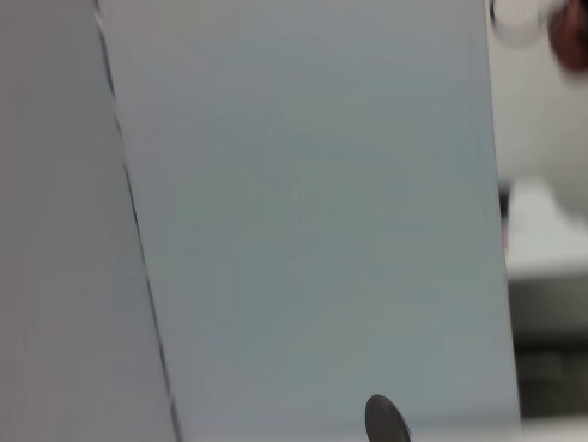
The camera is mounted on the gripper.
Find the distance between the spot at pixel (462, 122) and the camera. Its depth is about 72 centimetres.
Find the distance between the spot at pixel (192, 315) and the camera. Its depth is about 81 centimetres.
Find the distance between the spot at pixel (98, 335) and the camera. Its depth is about 68 centimetres.
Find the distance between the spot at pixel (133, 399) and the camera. Its depth is about 74 centimetres.
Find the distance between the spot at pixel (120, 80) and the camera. Its depth is about 76 centimetres.
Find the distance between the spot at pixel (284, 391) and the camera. Its depth is about 82 centimetres.
